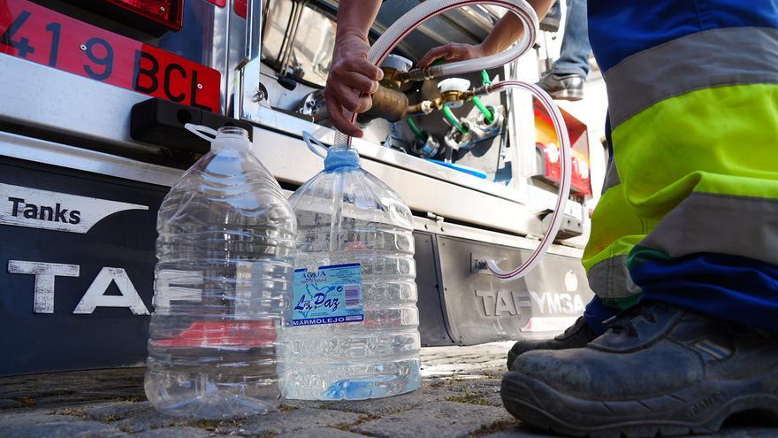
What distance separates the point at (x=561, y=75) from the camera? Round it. 178 cm
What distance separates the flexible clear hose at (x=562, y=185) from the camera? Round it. 129 cm
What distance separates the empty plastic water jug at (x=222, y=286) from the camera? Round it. 93 cm
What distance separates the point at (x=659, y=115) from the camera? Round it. 76 cm
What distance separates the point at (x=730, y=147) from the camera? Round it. 73 cm
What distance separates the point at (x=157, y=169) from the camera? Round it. 98 cm
